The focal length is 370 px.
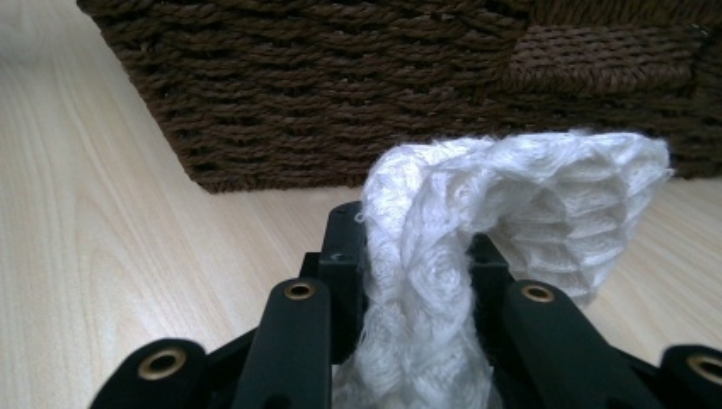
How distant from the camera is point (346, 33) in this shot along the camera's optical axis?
0.467 ft

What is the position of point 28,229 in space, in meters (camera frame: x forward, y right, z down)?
(0.184, -0.167, 0.012)

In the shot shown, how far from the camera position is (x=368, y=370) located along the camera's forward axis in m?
0.07

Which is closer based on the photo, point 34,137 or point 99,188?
point 99,188

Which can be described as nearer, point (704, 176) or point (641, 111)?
point (641, 111)

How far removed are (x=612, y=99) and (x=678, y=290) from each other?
0.306 feet

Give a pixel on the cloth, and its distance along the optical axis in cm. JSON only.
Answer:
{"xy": [552, 196], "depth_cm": 8.4}

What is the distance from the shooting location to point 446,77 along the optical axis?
16.0 cm

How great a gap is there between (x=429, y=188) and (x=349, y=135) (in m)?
0.10

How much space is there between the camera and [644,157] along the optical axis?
3.23 inches

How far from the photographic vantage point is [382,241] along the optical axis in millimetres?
85

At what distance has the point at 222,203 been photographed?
0.20 metres

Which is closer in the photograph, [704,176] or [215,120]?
[215,120]

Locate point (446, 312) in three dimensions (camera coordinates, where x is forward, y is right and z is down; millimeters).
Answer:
(71, 17, 21)

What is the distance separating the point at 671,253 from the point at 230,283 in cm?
21.4

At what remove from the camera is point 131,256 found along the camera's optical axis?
0.577 ft

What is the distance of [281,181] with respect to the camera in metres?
0.20
